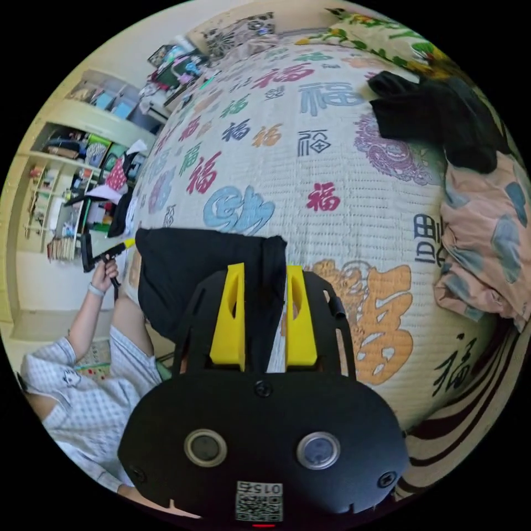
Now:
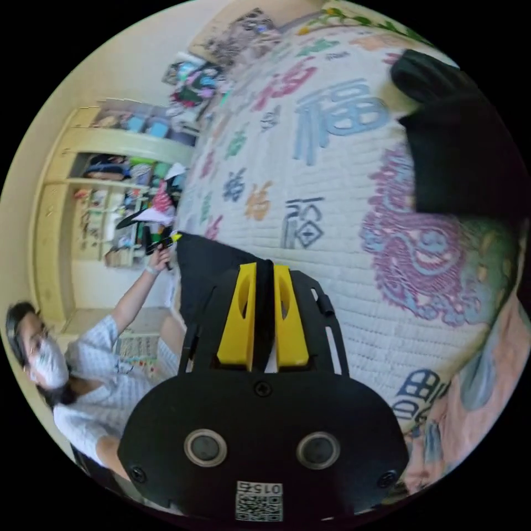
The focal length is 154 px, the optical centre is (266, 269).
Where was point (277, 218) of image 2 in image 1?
[289, 141]
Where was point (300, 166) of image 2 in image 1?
[306, 116]
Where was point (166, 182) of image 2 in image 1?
[125, 157]
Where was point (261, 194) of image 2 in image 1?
[270, 131]
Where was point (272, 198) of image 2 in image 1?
[282, 132]
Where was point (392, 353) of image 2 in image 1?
[396, 201]
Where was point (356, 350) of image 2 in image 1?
[373, 204]
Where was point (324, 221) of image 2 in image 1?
[329, 140]
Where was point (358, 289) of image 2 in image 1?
[360, 169]
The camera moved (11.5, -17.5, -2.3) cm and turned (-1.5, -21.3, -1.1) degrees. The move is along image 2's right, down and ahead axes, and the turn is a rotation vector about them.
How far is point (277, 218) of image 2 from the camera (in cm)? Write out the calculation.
Match in image 1: (289, 141)
Lens distortion: too large to triangulate
Depth by eye ≈ 22.2 cm
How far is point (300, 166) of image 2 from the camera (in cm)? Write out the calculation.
Match in image 1: (306, 116)
Lens distortion: too large to triangulate
Depth by eye ≈ 19.1 cm
